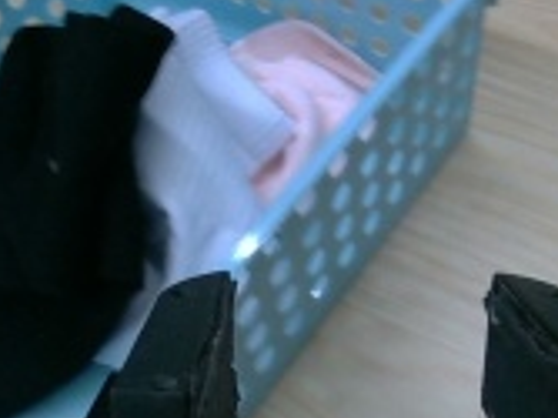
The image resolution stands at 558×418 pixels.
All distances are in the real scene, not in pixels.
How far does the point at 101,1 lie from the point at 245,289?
230mm

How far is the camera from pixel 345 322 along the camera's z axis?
248mm

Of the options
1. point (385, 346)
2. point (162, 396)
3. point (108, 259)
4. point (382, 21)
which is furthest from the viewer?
point (382, 21)

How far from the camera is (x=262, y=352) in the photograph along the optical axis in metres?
0.215

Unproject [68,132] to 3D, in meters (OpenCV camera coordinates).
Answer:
(-0.064, -0.023, 0.225)

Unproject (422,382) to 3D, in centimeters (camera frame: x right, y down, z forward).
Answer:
(4.7, 5.6, 23.1)

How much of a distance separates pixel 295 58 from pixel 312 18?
0.064 ft

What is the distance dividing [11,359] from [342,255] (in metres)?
0.117

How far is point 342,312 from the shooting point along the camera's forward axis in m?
0.251

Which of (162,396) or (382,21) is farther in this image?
(382,21)

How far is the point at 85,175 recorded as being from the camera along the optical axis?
0.224m

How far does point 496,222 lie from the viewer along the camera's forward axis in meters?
0.264

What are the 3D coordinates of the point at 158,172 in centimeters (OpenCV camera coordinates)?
(-3.7, -1.1, 22.8)

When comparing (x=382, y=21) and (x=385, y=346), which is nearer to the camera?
(x=385, y=346)

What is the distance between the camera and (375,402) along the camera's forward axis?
229mm

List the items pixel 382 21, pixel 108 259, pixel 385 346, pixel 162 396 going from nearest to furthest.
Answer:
pixel 162 396 < pixel 108 259 < pixel 385 346 < pixel 382 21

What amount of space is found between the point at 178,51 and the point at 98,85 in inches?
2.32

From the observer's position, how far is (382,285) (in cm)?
25.5

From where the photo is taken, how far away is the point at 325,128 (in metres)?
0.282

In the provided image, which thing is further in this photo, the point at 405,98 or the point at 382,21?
the point at 382,21

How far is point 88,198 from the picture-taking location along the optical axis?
226 millimetres

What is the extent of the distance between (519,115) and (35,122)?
191mm

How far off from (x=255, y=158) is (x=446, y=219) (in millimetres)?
74
